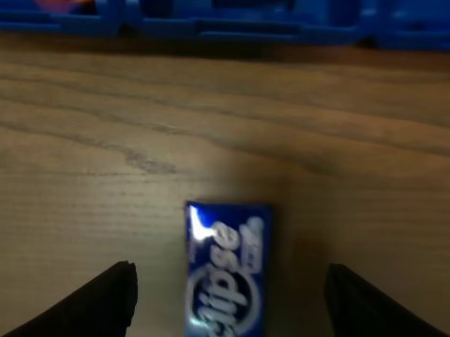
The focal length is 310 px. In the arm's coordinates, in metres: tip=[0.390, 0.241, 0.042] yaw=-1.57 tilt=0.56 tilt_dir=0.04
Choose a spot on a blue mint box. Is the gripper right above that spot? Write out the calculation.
Blue mint box: pixel (229, 227)
Where the gripper would land: (237, 251)
Offset right in the image ≈ -0.003 m
Offset up in the image ≈ 0.009 m
Image right, in the arm's axes = (cos(yaw), sin(yaw)) = (cos(-1.57), sin(-1.57)) = (0.001, -1.000)
Image up, in the arm's axes = (-sin(yaw), cos(yaw)) = (1.000, 0.001)
Move = offset right × image right + offset up × image up = -0.003 × (0.001, -1.000) + 0.009 × (1.000, 0.001) = (0.009, 0.003) m
Target = tip + move = (0.390, 0.241) + (0.009, 0.003) = (0.399, 0.244) m
Distance to move = √(0.009² + 0.003²) = 0.009 m
Lined up (within 0.02 m)? 0.009 < 0.02, so yes
